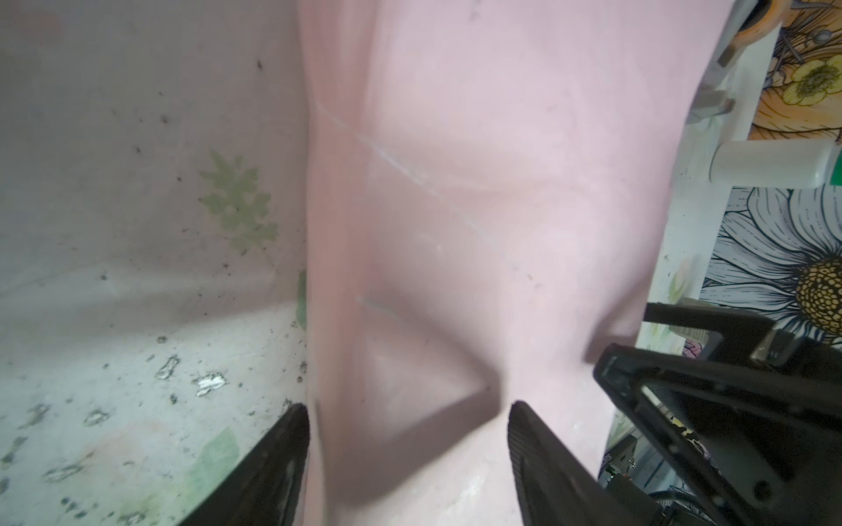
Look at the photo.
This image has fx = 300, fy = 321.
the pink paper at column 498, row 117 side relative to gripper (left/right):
Right.
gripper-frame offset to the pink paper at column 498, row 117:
Right: 2.0 cm, up: 8.3 cm and forward: 0.8 cm.
